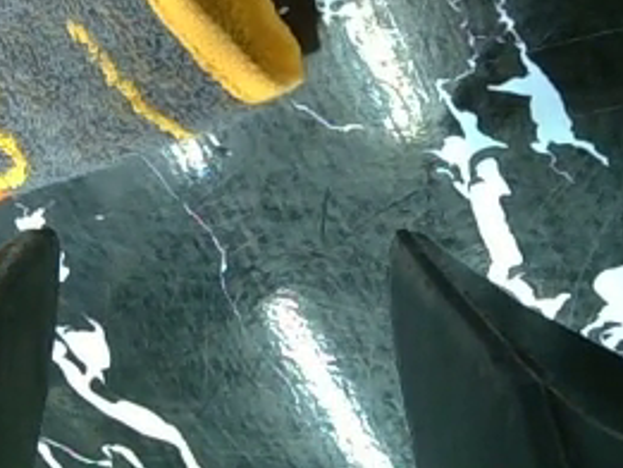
Answer this for the image: the surface at column 270, row 409 closer to the camera than the surface at column 15, row 163?
No

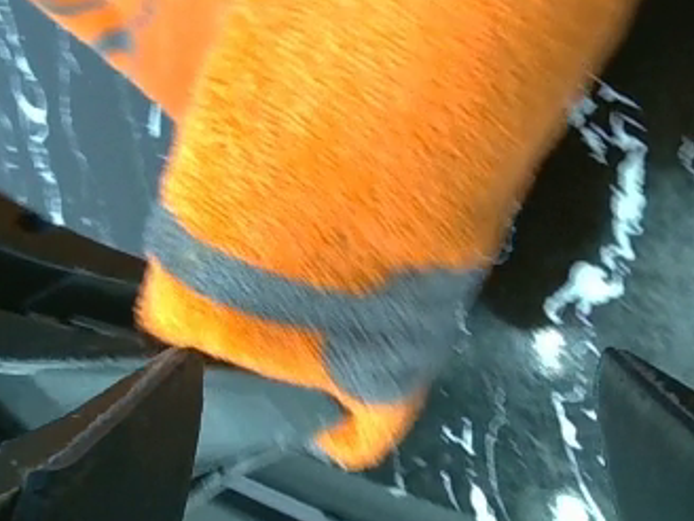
Answer this for the image: the surface at column 354, row 261 closer to the camera than the surface at column 89, row 477?
No

